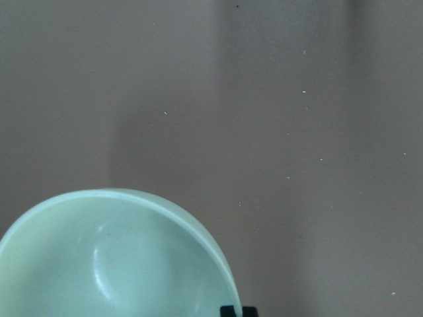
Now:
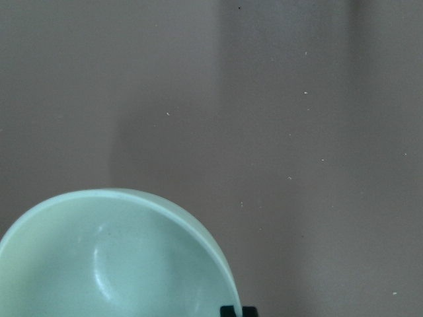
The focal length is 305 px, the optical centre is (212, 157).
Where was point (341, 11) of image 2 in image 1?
[340, 9]
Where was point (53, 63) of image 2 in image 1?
[51, 63]
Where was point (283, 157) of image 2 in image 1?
[282, 157]
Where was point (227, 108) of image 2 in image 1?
[225, 108]
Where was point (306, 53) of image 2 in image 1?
[304, 51]
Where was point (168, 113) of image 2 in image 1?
[166, 113]
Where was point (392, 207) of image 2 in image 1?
[391, 206]
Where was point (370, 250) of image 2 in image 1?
[369, 250]
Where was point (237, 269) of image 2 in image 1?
[236, 269]
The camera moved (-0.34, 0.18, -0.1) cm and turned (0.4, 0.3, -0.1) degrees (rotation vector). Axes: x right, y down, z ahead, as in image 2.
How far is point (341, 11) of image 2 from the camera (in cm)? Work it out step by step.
Match in image 1: (340, 9)
Lens distortion: small
Corrected for the turn = (340, 9) rotated by (-0.4, -0.3, 0.1) degrees = (338, 12)
Disparity in x = 338 - 341 = -3 px, too small to triangulate
Depth by eye ≈ 28.1 cm
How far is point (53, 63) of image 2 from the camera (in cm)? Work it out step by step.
Match in image 1: (51, 63)
Lens distortion: small
Corrected for the turn = (51, 63) rotated by (-0.4, -0.3, 0.1) degrees = (49, 65)
Disparity in x = 49 - 53 = -4 px, too small to triangulate
Depth by eye ≈ 33.8 cm
